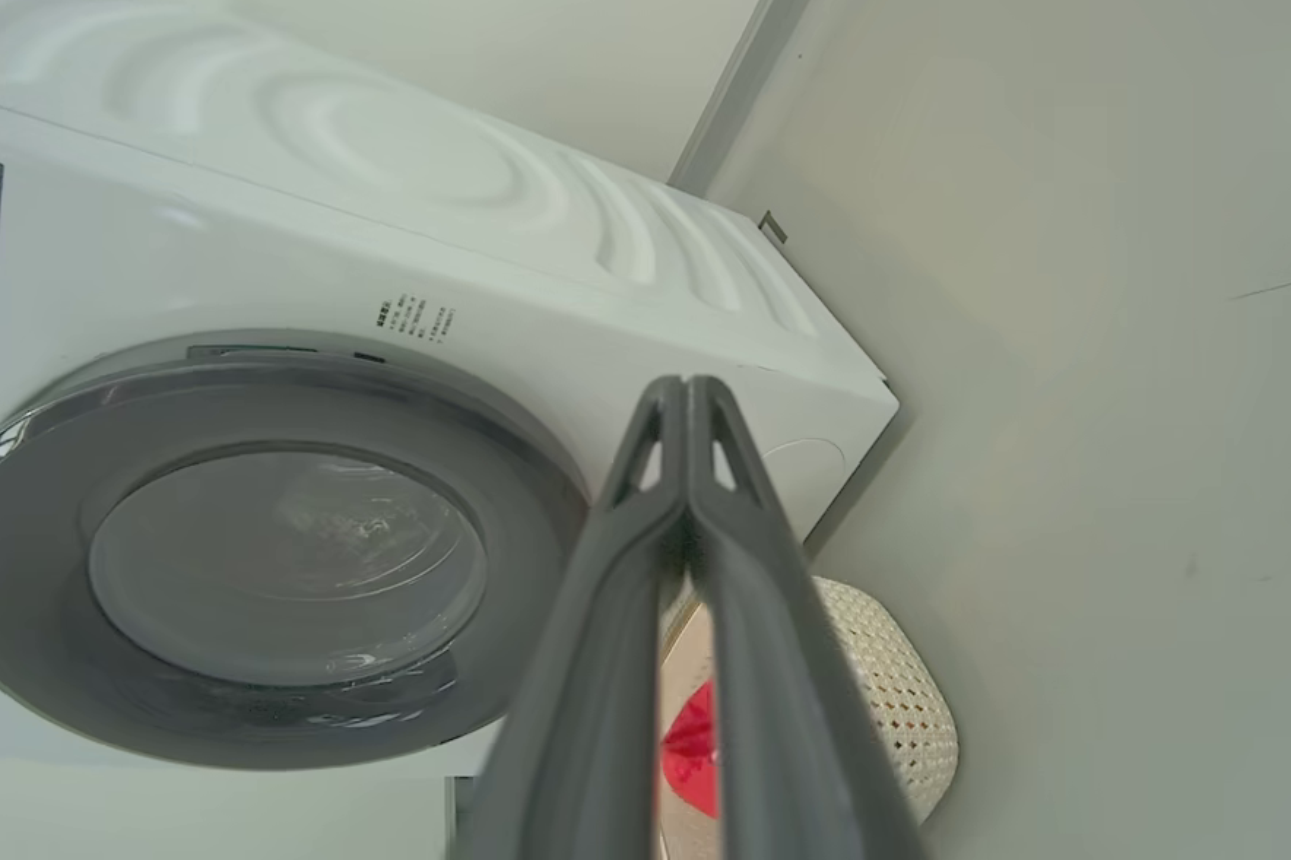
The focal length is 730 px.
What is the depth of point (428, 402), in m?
0.483
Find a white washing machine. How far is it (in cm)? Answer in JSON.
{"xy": [215, 324], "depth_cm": 47.2}
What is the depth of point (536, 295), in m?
0.507
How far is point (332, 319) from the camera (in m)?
0.490
